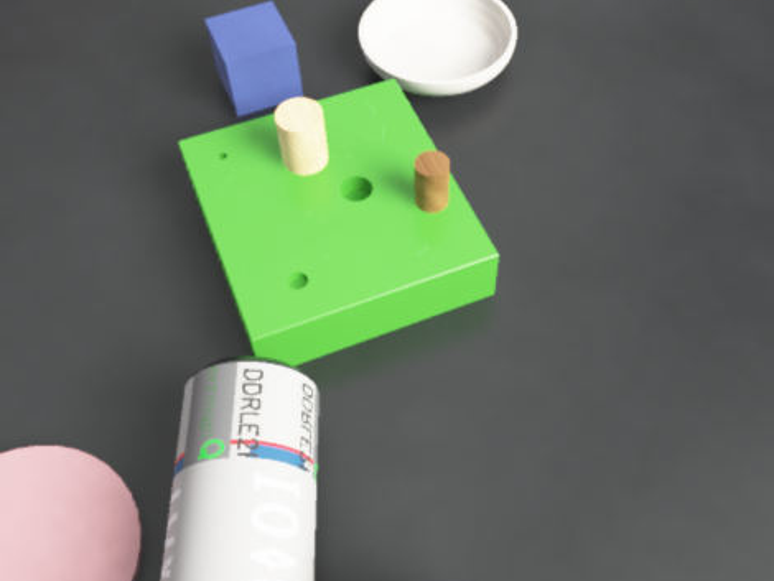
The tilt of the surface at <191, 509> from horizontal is 31 degrees.
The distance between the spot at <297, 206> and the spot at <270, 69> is 4.0in.
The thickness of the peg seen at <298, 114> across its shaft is 0.9in.
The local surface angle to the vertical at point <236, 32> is 90 degrees.
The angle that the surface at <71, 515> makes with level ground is 0 degrees.
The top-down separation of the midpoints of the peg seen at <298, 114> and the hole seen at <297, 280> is 2.8in.
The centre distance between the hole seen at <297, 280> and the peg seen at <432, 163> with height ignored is 2.9in.
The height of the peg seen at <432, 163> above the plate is 1.0in.
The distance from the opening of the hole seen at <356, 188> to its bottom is 0.4in.
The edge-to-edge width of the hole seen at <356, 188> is 0.6in.
